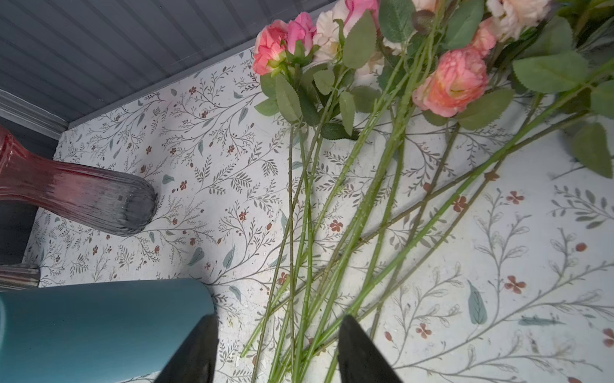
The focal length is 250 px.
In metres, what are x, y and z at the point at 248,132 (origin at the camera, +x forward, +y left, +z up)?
(0.403, 0.099, 0.091)

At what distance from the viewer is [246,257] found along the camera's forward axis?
1.123 ft

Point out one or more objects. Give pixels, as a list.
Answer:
- pink glass vase (60,192)

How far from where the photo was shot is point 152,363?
0.25 metres

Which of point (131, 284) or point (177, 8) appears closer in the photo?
point (131, 284)

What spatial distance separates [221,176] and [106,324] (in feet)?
0.77

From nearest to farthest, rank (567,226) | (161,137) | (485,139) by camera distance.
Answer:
(567,226), (485,139), (161,137)

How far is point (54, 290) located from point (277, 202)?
0.24 m

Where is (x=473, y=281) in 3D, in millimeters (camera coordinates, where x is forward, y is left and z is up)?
(258, -155, -79)

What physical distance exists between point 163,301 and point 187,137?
284mm

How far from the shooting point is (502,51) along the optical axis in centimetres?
28.8

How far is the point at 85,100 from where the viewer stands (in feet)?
2.00

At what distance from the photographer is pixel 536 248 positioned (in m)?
0.25

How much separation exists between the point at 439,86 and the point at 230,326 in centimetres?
35.5

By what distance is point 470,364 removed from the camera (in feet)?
0.79

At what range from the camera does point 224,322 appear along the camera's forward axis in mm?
326

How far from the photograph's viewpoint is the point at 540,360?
0.23 m

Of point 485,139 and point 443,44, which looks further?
point 485,139
